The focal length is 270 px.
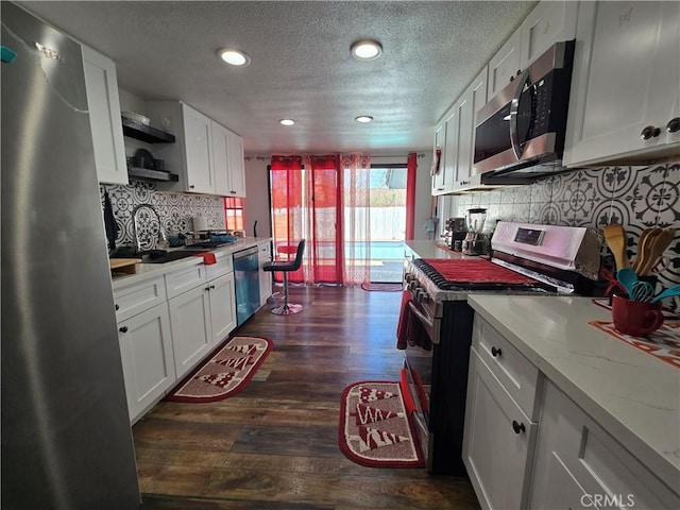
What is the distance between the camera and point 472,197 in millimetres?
2865

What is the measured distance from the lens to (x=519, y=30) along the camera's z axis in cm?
138

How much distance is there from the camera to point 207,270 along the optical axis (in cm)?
235

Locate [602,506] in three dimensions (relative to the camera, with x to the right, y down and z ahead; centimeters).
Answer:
(52, 50, 54)

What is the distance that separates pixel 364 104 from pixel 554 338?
2343mm

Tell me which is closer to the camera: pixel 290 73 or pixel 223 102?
pixel 290 73

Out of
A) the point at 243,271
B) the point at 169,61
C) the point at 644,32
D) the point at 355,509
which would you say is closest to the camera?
the point at 644,32

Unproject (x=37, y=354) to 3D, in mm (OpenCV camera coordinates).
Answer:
(-856, 281, 778)

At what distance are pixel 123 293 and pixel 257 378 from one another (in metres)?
1.12

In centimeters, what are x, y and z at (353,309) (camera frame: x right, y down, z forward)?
(18, 72, 362)

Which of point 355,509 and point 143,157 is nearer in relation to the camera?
point 355,509

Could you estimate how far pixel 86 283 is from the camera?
92 centimetres

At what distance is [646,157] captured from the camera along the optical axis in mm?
894

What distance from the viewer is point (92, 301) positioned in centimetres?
94

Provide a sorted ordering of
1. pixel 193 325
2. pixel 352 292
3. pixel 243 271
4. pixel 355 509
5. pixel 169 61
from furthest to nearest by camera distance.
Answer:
pixel 352 292 > pixel 243 271 > pixel 193 325 > pixel 169 61 > pixel 355 509

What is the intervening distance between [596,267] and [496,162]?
2.20 feet

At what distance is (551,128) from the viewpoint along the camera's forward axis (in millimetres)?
1048

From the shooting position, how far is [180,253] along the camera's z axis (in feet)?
7.49

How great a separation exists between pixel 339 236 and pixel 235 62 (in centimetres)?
311

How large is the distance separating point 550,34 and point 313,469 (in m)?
2.25

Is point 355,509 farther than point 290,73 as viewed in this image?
No

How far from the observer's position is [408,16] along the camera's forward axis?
4.37 feet

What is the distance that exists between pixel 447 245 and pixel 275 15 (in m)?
2.25
